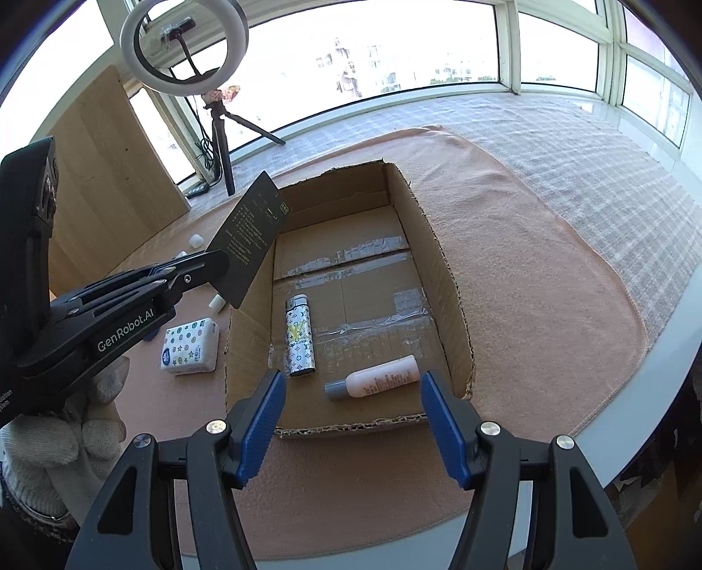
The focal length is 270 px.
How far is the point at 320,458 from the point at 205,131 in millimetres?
639

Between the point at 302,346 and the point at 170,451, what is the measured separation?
0.167m

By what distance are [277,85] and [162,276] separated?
62.1 cm

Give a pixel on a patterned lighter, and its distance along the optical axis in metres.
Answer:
(299,336), 0.235 metres

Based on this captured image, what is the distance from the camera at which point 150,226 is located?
46.3 centimetres

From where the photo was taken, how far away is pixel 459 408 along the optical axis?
0.084 metres

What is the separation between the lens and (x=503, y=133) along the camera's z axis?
1.273 ft

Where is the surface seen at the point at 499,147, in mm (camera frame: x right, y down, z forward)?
(256, -274, 363)

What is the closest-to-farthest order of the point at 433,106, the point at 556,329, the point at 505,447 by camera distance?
the point at 505,447 < the point at 556,329 < the point at 433,106

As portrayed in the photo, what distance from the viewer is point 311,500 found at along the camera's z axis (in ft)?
0.581

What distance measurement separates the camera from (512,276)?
0.237 meters

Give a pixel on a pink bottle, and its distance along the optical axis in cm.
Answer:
[377, 382], 19.2 cm

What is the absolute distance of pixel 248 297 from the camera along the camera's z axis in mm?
241

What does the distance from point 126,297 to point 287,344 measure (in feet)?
0.562

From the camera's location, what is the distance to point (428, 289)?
234 millimetres

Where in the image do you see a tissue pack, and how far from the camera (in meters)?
[191,347], 0.249 meters

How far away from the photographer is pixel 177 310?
1.069ft

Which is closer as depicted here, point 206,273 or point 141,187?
point 206,273

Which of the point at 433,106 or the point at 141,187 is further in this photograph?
the point at 433,106

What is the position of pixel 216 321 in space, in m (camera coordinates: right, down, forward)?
(-0.162, 0.020, 0.295)
